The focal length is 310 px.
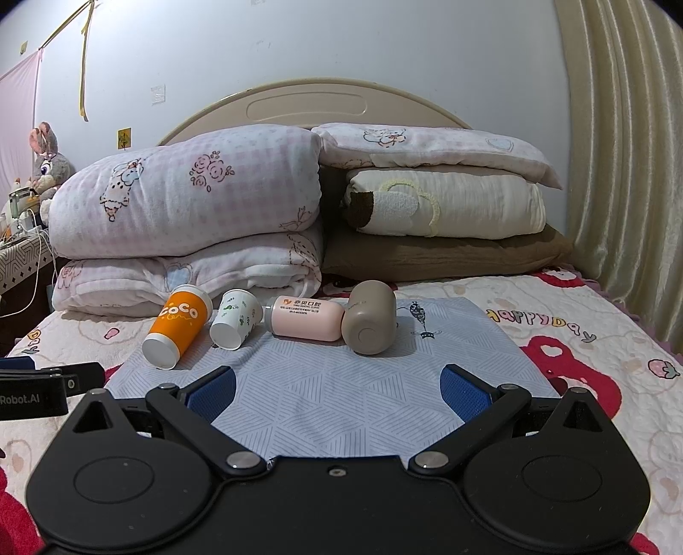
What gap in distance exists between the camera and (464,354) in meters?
0.422

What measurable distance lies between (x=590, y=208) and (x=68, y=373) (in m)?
1.397

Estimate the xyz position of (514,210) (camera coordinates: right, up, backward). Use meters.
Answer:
(0.406, 0.197, -0.622)

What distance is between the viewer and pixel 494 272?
0.685 m

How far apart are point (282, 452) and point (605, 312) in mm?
694

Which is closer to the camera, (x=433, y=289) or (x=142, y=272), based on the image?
(x=142, y=272)

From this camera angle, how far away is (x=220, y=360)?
0.430 meters

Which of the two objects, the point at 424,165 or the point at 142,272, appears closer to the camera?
the point at 142,272

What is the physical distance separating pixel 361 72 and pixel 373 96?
137 millimetres

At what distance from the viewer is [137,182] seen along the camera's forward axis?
492 millimetres

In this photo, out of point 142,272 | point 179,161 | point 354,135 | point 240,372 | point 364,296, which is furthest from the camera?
point 354,135

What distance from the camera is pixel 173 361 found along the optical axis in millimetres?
405

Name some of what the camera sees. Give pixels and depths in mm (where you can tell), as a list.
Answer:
- bed [555,354]: 430 mm
- pale wall [342,43]: 867 mm
- curved beige headboard [307,103]: 905 mm
- ribbed curtain [628,150]

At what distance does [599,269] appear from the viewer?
3.002 ft

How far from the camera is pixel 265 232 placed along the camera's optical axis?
584mm

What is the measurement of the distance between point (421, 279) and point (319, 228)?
0.884 feet

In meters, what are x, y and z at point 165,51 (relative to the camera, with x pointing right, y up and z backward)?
(-0.677, 0.975, -0.843)

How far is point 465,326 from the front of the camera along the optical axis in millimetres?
490
